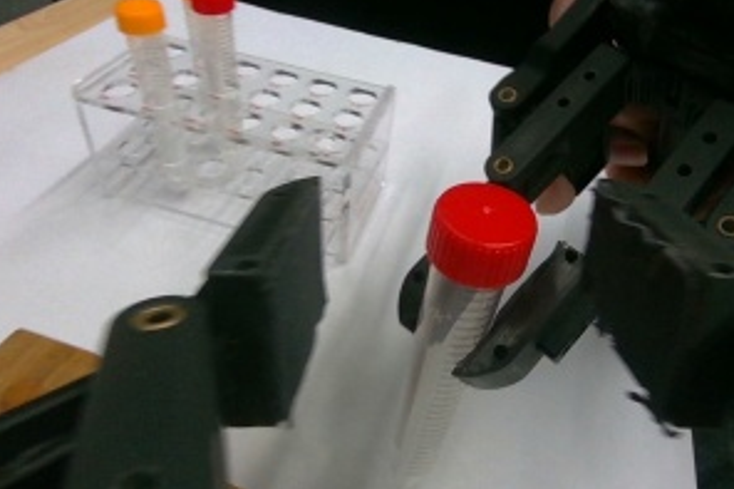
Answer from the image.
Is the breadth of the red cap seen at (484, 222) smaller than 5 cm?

yes

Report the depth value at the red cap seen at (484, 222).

10.9 cm

